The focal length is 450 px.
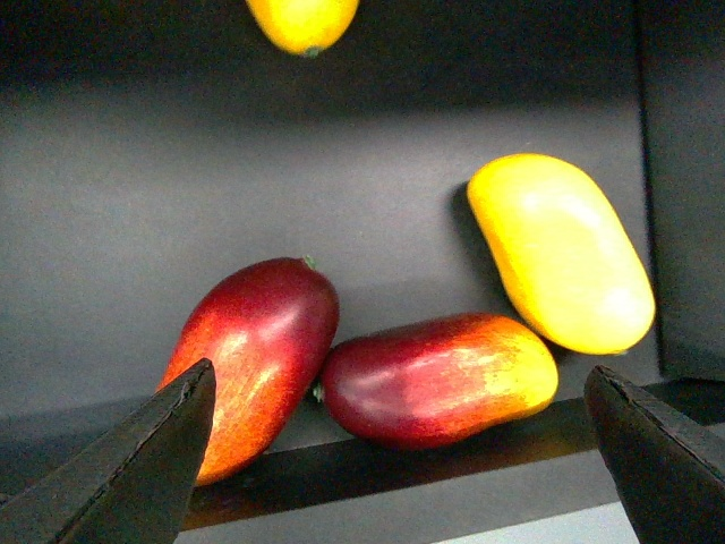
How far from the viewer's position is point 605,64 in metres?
0.28

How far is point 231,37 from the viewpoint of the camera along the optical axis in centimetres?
25.0

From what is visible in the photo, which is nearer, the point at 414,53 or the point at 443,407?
the point at 443,407

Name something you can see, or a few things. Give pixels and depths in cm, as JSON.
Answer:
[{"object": "darker red mango", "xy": [255, 364], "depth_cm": 19.0}, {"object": "smooth yellow oval mango", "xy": [561, 255], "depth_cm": 22.0}, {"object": "red-and-yellow mango", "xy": [436, 380], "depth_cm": 20.6}]

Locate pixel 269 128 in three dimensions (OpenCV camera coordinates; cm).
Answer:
(-5.2, -8.3, 25.0)

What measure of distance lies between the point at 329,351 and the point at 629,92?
0.25 metres

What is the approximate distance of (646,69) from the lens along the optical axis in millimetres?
280

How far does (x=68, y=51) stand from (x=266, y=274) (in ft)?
0.54

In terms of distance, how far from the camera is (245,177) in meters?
0.25

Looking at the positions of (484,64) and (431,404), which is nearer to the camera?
(431,404)

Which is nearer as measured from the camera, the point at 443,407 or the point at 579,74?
the point at 443,407

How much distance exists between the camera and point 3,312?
8.85 inches

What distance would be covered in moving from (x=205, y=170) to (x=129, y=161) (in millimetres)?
39

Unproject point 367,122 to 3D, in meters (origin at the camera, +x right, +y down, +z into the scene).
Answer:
(0.003, -0.089, 0.259)

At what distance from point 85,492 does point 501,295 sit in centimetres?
23.4

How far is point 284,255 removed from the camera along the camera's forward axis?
24.8 centimetres

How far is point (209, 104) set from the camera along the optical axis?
0.808 ft

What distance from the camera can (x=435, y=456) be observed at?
0.687 ft
